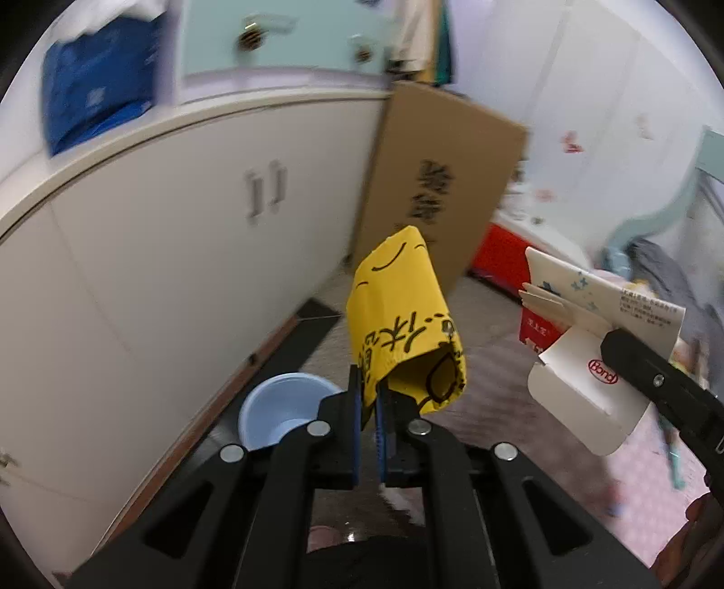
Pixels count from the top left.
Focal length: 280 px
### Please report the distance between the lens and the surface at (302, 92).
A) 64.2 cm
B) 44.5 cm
B

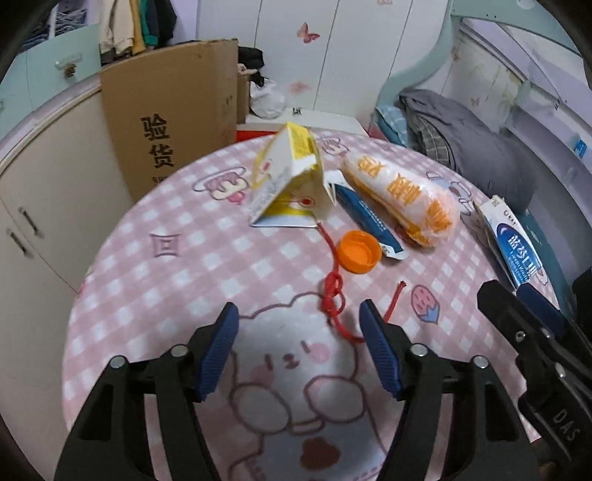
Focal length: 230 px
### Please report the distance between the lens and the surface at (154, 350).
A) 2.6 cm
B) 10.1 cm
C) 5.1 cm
B

